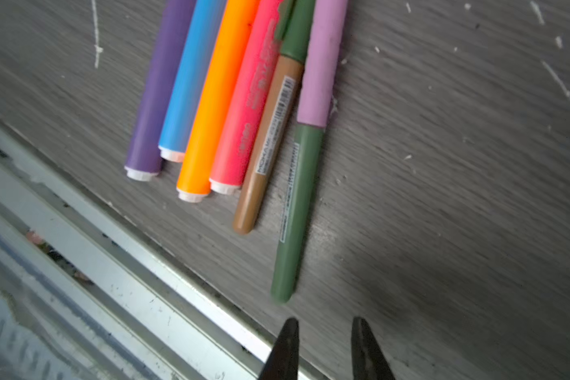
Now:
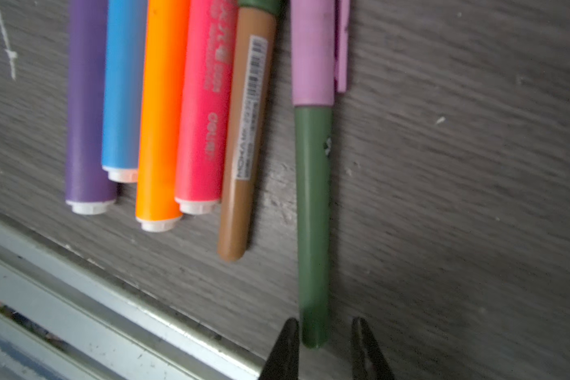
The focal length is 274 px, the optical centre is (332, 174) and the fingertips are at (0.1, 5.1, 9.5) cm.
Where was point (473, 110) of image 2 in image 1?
[431, 154]
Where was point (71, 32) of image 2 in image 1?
[155, 46]
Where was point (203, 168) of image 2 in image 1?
[234, 161]
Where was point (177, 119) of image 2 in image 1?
[222, 122]
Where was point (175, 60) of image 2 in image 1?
[228, 81]
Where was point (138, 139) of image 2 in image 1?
[190, 131]
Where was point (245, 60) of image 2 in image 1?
[278, 91]
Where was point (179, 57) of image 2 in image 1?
[231, 80]
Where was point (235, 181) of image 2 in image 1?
[255, 174]
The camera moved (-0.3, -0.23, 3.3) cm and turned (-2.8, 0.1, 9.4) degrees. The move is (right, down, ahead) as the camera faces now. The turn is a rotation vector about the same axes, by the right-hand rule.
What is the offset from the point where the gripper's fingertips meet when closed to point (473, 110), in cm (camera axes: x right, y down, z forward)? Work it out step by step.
Match in image 1: (431, 154)
Lens distortion: small
With the camera's turn undone = (431, 154) rotated by (2.8, -0.1, -9.4) degrees = (425, 125)
Parallax in x = 425 - 473 = -48 px
Pixels from centre = 425 - 332 = 93 px
Depth = (focal length * move right - pixels from centre * move ahead) / parallax = (274 * (-0.3) - 93 * 3.3) / (-48) = (-82.2 - 306.9) / (-48) = -389.1 / (-48) = 8.1 cm
Right of the camera = (x - centre x) * depth / focal length = (473 - 332) * 8.1 / 274 = 4.2 cm
Down from the camera = (y - centre y) * depth / focal length = (110 - 174) * 8.1 / 274 = -1.9 cm
From the fingertips = (right, down, depth) - fingertips = (4.2, -1.9, 8.1) - (0.1, 5.1, 9.5) = (4.1, -7.0, -1.4) cm
Between the fingers? no
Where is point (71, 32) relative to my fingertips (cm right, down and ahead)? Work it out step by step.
Match in image 1: (155, 46)
Lens distortion: small
With the camera's turn undone = (155, 46) rotated by (2.8, -0.1, -9.4) degrees = (130, 61)
Parallax in x = 130 - 71 = 59 px
Pixels from centre = 130 - 332 = -202 px
Depth = (focal length * move right - pixels from centre * move ahead) / parallax = (274 * (-0.3) - (-202) * 3.3) / 59 = (-82.2 - (-666.6)) / 59 = 584.4 / 59 = 9.9 cm
Right of the camera ~ -9.5 cm
Down from the camera ~ -4.8 cm
From the fingertips = (right, down, depth) - fingertips = (-9.5, -4.8, 9.9) - (0.1, 5.1, 9.5) = (-9.6, -9.9, 0.4) cm
Between the fingers? no
